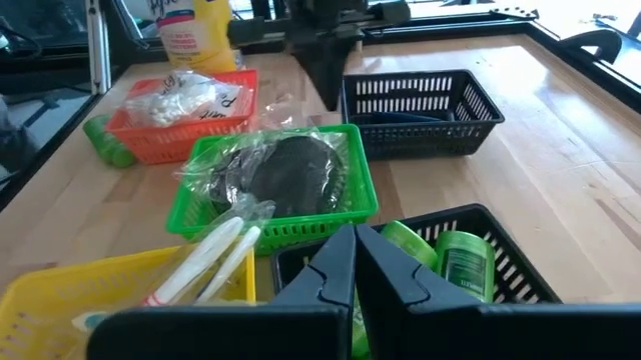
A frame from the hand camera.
Estimate depth: the baskets at pixel (x=421, y=110).
1: 180.0 cm
2: 85.9 cm
3: 376.9 cm
4: 41.0 cm
4: 41.0 cm

distance from camera to the green tubes at pixel (x=463, y=262)?
1: 10.1 cm
2: 20.1 cm
2: 20.1 cm

How much is the distance from point (x=158, y=26) to the green tubes at pixel (x=463, y=262)?
1: 24.7 cm
2: 46.3 cm
3: 7.0 cm
4: 13.2 cm
2: 46.3 cm

Estimate depth: point (x=465, y=64).
1: 95.9 cm
2: 15.2 cm
3: 28.0 cm
4: 51.9 cm
4: 51.9 cm

